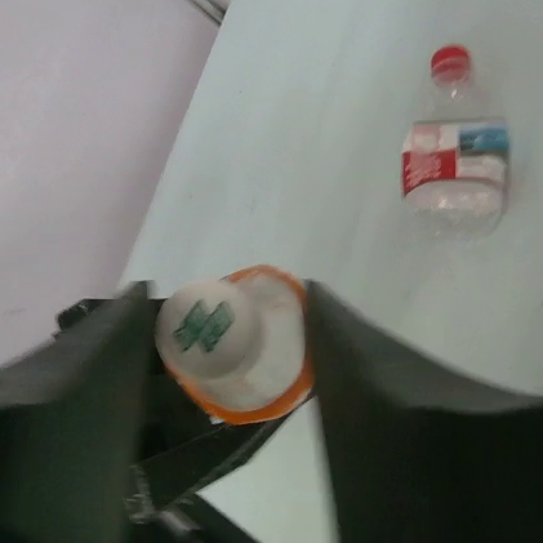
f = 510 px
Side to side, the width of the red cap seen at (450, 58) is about 3.4 cm.
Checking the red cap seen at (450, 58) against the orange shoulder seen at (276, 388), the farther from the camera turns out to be the red cap.
